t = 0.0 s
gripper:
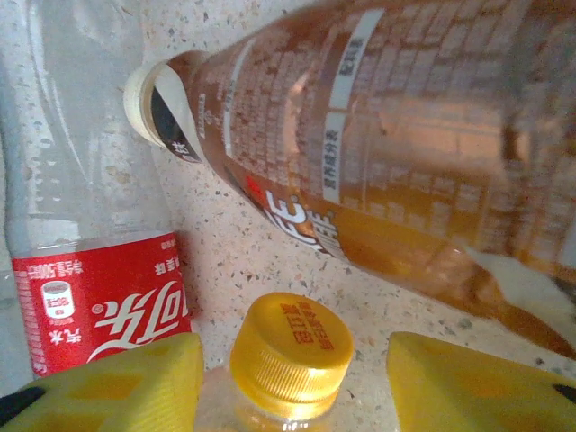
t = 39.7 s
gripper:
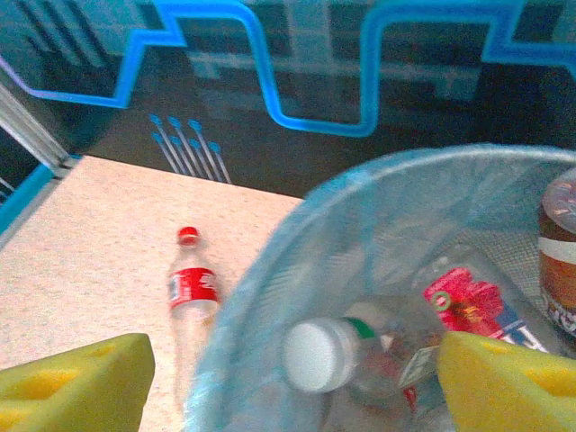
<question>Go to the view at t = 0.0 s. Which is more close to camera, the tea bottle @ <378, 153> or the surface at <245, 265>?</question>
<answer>the tea bottle @ <378, 153></answer>
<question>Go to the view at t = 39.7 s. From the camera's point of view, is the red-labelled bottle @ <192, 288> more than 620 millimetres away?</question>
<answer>no</answer>
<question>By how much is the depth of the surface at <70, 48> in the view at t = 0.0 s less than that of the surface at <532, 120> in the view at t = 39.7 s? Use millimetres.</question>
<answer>191 millimetres</answer>
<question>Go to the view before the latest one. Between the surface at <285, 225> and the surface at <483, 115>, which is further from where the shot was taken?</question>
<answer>the surface at <285, 225></answer>
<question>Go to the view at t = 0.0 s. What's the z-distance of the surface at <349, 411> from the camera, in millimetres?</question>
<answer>123 millimetres</answer>
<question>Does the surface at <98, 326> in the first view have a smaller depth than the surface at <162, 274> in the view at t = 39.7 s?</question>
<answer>yes</answer>
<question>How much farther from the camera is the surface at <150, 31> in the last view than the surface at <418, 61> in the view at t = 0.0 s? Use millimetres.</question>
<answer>351 millimetres</answer>
